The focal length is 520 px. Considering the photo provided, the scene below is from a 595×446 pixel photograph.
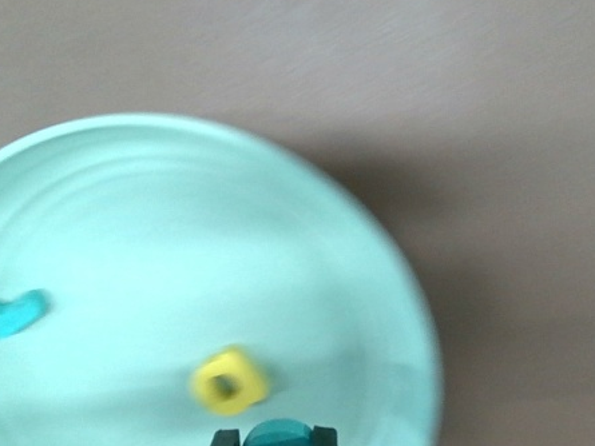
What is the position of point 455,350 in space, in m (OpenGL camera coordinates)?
(0.062, -0.050, -0.199)

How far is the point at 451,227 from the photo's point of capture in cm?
19.0

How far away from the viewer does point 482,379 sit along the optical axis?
200mm

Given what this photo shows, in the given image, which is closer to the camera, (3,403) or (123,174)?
(123,174)

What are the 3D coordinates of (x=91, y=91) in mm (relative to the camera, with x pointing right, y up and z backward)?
(-74, 47, -192)

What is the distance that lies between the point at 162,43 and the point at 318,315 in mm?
112

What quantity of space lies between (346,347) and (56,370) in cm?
11.8

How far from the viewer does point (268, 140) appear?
19.0 cm

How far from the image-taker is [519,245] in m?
0.19

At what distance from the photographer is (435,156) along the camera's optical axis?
0.19 metres

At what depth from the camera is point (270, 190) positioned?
0.18 meters

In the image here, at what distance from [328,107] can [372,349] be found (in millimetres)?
88

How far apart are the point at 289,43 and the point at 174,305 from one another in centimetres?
10.4

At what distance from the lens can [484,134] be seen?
7.21 inches

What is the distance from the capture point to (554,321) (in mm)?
193

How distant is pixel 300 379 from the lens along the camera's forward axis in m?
0.20

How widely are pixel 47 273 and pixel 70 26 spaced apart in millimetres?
91

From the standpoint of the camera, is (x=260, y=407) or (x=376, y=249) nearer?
(x=376, y=249)

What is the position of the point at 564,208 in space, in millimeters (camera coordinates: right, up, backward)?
(97, 5, -185)

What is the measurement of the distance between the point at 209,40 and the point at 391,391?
0.14m
